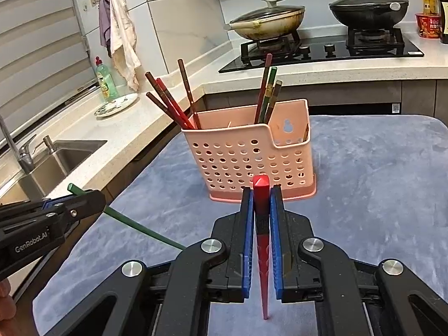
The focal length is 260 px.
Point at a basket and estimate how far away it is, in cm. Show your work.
Location: (232, 150)
Edge pixels: (196, 161), (310, 147)
Apparent size = √((310 − 196)² + (161 − 147)²) = 115 px
True size ≈ 17.8 cm
Distance from the camera = focal length × true size ÷ apparent size = 260 × 17.8 ÷ 115 = 40.2 cm
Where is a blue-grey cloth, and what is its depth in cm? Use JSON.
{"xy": [398, 191], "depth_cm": 36.2}
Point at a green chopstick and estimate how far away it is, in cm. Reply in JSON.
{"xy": [73, 189], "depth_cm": 15.3}
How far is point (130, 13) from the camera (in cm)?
83.2
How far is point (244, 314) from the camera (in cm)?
24.8
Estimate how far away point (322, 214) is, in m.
0.365
